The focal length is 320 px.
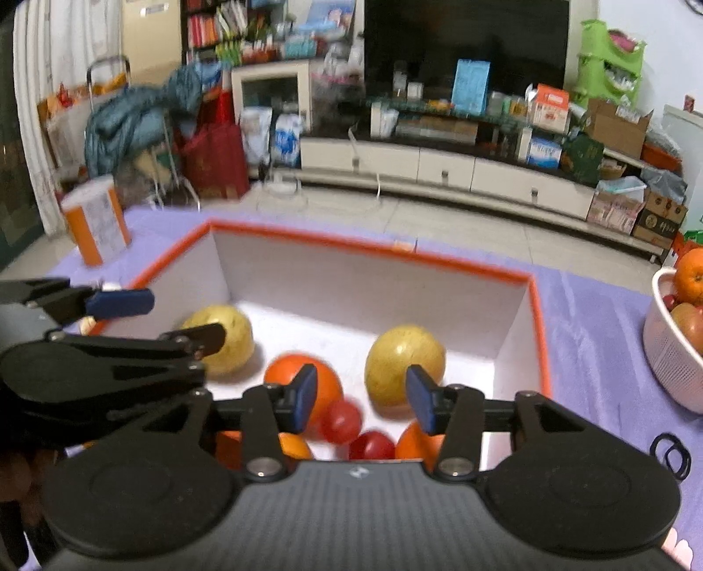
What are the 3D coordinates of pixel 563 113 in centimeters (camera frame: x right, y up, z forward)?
(87.5, 77.6, 106.7)

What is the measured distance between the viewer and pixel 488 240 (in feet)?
4.128

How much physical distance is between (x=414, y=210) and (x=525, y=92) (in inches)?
33.20

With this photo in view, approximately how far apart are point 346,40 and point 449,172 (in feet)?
3.469

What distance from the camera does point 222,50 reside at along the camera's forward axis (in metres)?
1.499

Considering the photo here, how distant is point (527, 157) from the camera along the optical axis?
120.9cm

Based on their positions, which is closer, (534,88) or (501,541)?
(501,541)

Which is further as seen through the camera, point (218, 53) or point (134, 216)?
point (218, 53)

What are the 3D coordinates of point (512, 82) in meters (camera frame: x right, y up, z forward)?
(0.724, 1.013, 1.221)

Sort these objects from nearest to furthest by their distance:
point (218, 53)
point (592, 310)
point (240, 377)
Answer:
point (240, 377)
point (592, 310)
point (218, 53)

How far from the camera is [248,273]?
0.310 meters

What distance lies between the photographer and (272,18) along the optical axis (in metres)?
1.450

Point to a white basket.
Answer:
[668, 352]

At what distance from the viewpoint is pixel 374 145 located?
135.4 centimetres

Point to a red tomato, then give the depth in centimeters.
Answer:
[341, 422], 18.7 centimeters

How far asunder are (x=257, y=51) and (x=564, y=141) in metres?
1.591

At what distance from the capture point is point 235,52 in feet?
4.815

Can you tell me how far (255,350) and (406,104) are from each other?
1.380 metres

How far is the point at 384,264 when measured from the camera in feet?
0.842
